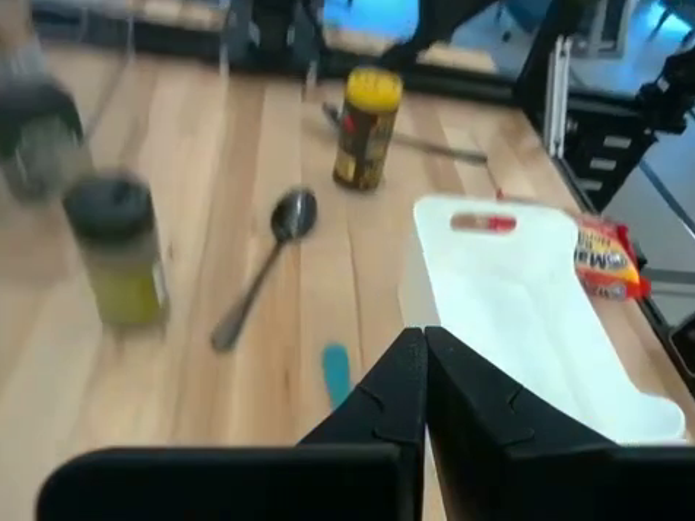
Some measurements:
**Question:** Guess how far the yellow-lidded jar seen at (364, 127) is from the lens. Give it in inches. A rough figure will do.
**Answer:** 17 in.

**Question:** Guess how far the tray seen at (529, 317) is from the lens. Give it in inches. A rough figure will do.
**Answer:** 16 in.

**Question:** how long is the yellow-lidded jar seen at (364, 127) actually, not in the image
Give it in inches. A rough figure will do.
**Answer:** 4 in.

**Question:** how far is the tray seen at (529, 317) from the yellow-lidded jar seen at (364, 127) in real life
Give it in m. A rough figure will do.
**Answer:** 0.22 m.

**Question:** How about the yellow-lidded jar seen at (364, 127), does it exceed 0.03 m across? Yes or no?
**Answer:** Yes.

